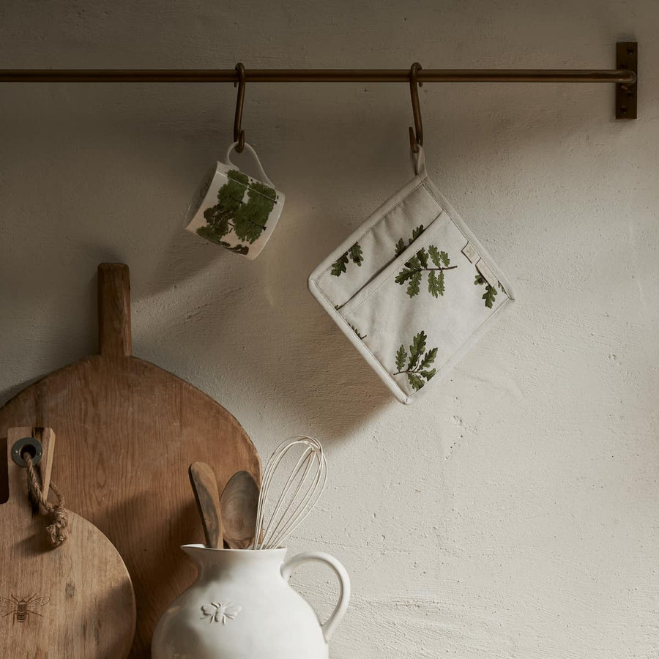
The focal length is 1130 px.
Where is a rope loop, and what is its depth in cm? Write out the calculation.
Location: (52, 509)
Edge pixels: (23, 451), (64, 541)
Size in pixels = √((64 - 23)² + (541 - 451)²) = 99 px
True size ≈ 11.7 cm
Depth = focal length · true size / size in pixels = 1130 · 11.7 / 99 = 133.5 cm
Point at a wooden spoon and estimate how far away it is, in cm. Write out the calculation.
Location: (207, 502)
Edge pixels: (199, 462), (217, 548)
Size in pixels = √((217 - 199)² + (548 - 462)²) = 88 px
True size ≈ 10.4 cm
Depth = focal length · true size / size in pixels = 1130 · 10.4 / 88 = 133.5 cm
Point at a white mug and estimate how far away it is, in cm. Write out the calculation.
Location: (235, 208)
Edge pixels: (231, 145), (242, 255)
Size in pixels = √((242 - 231)² + (255 - 145)²) = 111 px
True size ≈ 13.0 cm
Depth = focal length · true size / size in pixels = 1130 · 13.0 / 111 = 132.3 cm
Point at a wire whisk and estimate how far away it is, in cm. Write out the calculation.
Location: (290, 493)
Edge pixels: (263, 548), (313, 438)
Size in pixels = √((313 - 263)² + (548 - 438)²) = 121 px
True size ≈ 15.3 cm
Depth = focal length · true size / size in pixels = 1130 · 15.3 / 121 = 142.9 cm
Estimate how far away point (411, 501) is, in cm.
146.1
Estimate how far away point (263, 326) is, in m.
1.46
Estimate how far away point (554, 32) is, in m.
1.48
